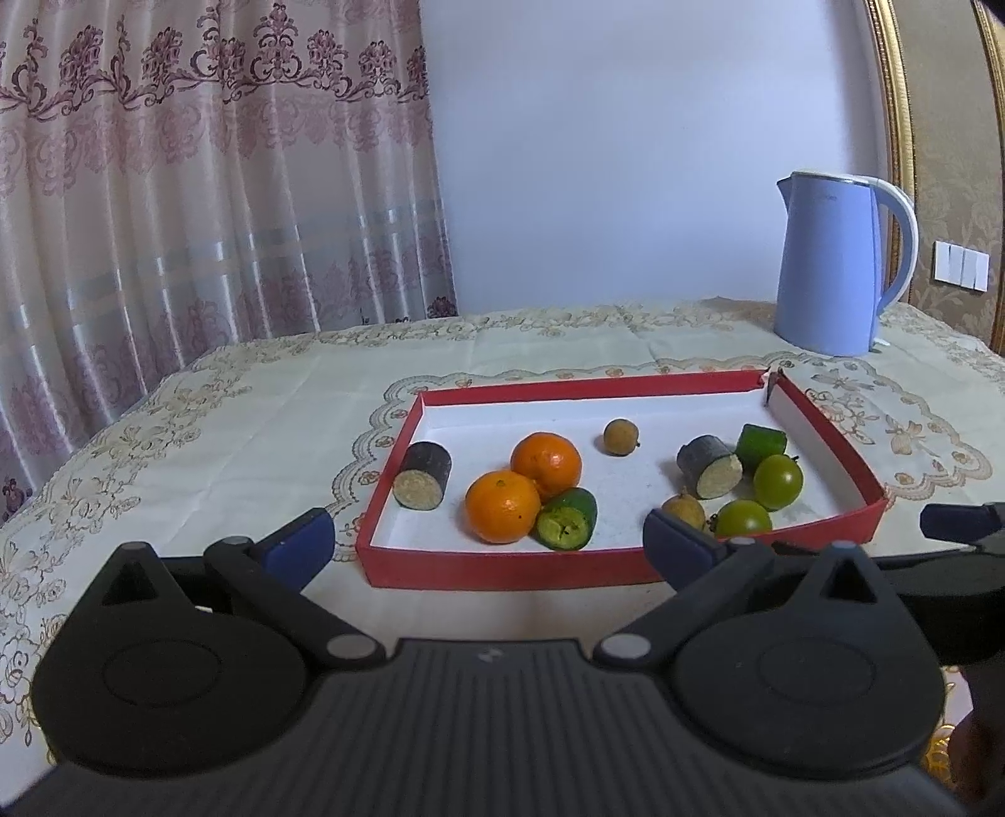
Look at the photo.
> Pushing a blind up over this picture from the bottom, which disappears first: the blue kettle @ (832,296) or the small brown fruit @ (619,435)?
the small brown fruit
> Suppose you skip the orange @ (500,500) except when it is farther from the camera than the blue kettle @ (832,296). Do you skip the orange @ (500,500)?
yes
> Would a camera move just long enough to touch the blue kettle @ (832,296) be too short to touch the orange @ (500,500)?
no
> If the camera pans right, does the blue kettle @ (832,296) leave the frame earlier or later than whatever is at the centre right now?
later
> Discarding the one that sits lower in the picture, which of the orange @ (500,500) or the blue kettle @ (832,296) is kept?
the blue kettle
